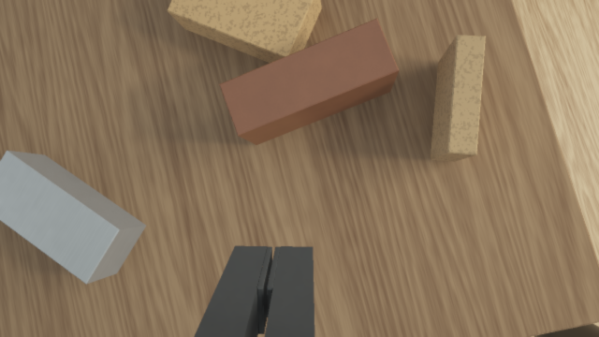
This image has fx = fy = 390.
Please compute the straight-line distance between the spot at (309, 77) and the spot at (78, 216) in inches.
8.1

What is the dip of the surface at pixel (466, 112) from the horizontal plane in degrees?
0

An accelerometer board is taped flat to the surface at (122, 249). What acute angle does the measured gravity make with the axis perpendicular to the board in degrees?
90

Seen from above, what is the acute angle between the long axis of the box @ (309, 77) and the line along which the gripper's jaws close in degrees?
21

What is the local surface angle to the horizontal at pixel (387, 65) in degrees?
0

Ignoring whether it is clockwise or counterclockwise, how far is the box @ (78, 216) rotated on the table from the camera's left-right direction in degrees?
32

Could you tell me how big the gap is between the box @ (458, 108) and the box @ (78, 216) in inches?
9.5

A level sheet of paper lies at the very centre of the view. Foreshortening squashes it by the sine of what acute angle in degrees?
82

